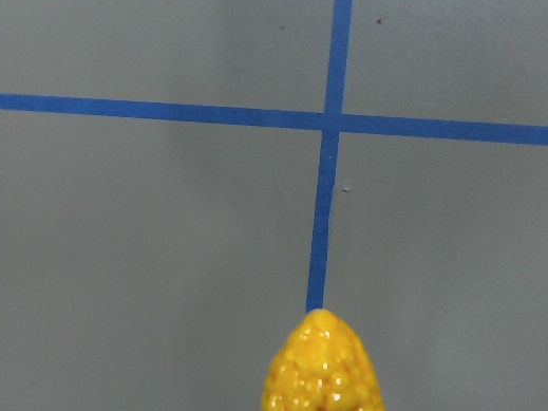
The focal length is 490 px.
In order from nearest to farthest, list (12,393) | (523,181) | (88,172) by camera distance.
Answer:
(523,181)
(88,172)
(12,393)

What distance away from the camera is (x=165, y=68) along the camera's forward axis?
293 mm

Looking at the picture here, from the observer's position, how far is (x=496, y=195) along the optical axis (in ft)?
0.884

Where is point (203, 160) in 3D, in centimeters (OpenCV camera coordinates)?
(-4.2, -2.7, 29.3)

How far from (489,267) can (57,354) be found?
273 mm

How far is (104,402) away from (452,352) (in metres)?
0.220

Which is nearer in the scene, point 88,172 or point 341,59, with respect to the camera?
point 341,59

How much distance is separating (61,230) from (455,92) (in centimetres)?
25.1

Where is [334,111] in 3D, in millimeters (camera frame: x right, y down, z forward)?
(34, -54, 279)

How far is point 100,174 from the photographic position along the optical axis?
0.304 meters

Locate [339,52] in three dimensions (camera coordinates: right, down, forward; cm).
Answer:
(3.7, -8.6, 27.6)

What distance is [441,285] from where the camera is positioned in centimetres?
27.7

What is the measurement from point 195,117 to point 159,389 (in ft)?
0.563

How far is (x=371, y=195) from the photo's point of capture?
28.0 centimetres

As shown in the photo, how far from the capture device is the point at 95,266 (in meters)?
0.310

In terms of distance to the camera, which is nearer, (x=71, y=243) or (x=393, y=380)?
(x=393, y=380)

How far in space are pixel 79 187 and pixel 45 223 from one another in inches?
1.31

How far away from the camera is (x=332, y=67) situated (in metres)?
0.277

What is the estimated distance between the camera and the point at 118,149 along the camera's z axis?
11.86 inches

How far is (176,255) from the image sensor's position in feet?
0.986

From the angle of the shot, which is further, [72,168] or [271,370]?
[72,168]

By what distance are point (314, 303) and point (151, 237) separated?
0.352ft

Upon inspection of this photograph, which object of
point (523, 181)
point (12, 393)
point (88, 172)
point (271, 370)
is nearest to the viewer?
point (271, 370)
